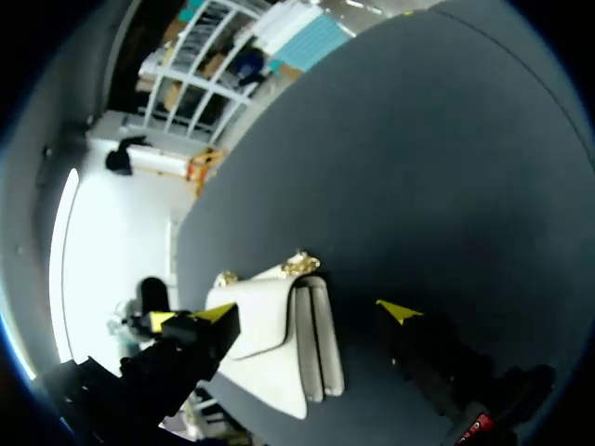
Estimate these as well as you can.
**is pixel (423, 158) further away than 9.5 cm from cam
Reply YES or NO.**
YES

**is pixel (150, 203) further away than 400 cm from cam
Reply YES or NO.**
NO

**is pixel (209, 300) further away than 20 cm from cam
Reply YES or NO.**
YES

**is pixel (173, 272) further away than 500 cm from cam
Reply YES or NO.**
NO

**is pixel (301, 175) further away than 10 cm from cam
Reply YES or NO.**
YES

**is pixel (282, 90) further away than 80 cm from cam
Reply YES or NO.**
YES

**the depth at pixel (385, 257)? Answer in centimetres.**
approx. 14.7 cm

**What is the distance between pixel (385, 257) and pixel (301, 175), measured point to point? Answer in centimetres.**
approx. 13.9 cm

